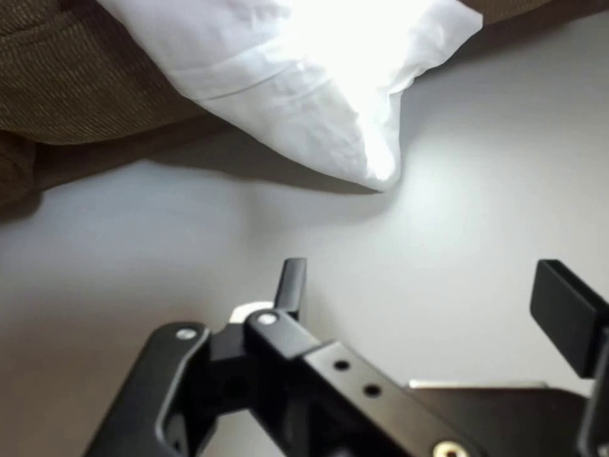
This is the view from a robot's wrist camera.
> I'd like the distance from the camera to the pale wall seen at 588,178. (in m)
0.345
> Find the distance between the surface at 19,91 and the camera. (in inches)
12.0
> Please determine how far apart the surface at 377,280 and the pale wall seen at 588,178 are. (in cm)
17.9
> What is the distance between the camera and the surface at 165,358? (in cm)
10.2
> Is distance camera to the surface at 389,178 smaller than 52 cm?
Yep.
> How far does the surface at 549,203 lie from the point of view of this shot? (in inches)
13.6
